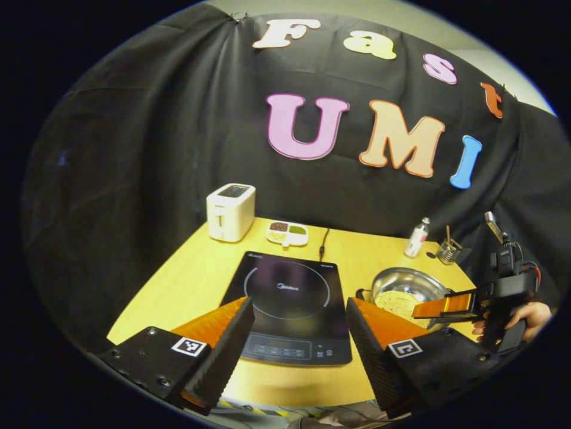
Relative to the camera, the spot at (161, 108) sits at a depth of 18.6 inches.
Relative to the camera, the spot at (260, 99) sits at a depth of 24.7 inches.
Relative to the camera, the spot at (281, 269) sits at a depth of 18.4 inches.
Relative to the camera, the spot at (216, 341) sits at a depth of 3.0 inches.
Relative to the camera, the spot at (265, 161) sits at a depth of 28.5 inches.
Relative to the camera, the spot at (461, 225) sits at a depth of 25.2 inches.
